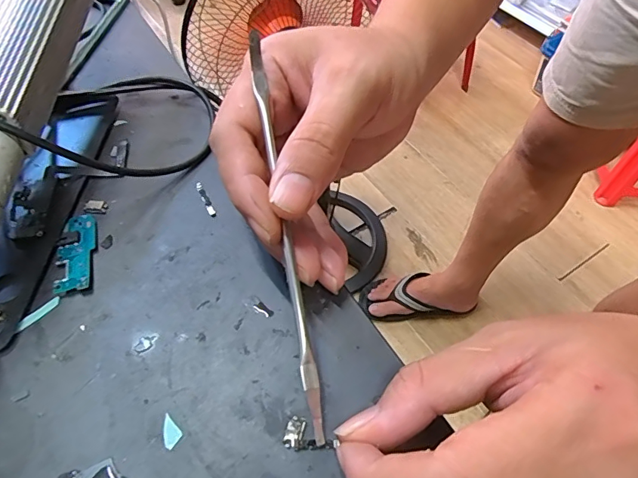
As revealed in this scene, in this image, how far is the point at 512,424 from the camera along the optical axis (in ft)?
0.410

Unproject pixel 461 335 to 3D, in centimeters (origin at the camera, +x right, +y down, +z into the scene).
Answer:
(31.7, 21.5, 100.7)

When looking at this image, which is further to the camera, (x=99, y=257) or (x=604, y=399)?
(x=99, y=257)

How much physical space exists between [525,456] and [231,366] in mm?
114

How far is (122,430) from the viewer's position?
0.569 feet

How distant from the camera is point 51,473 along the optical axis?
0.540 feet

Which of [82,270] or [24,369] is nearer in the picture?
[24,369]

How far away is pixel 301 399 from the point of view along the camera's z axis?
0.594 ft

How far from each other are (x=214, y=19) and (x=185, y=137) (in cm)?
54.0

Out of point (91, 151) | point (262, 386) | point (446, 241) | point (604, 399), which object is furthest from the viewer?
point (446, 241)

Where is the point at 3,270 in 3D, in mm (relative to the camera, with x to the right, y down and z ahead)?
(-146, 14, 209)

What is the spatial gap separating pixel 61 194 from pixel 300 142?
0.136 meters

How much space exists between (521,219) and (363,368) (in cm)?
69.5

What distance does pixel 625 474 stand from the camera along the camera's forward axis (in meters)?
0.114

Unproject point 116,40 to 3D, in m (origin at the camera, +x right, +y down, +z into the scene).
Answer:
(-0.144, -0.140, 0.321)

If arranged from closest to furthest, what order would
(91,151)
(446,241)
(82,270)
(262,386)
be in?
1. (262,386)
2. (82,270)
3. (91,151)
4. (446,241)

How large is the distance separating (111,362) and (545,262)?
1.122 m

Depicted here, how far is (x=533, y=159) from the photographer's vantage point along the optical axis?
68.1 centimetres

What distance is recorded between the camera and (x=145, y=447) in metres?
0.171

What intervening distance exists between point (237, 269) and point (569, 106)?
560 mm

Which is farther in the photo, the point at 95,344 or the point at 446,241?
the point at 446,241

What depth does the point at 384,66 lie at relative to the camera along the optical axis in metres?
0.202

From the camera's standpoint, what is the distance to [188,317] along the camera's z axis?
0.201 metres
